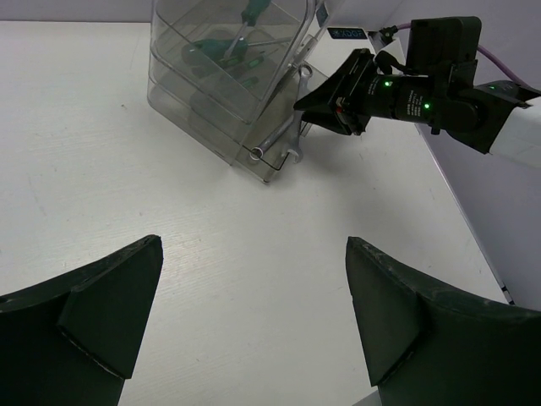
Between the bottom drawer at <269, 171> and point <166, 370>, which is nearer the lens?
=> point <166, 370>
From the camera, how far is the green screwdrivers at <211, 52> (cm)?
=> 38.2cm
As seen in the photo, which lies farther from the camera: point <311, 317> or point <373, 132>?
=> point <373, 132>
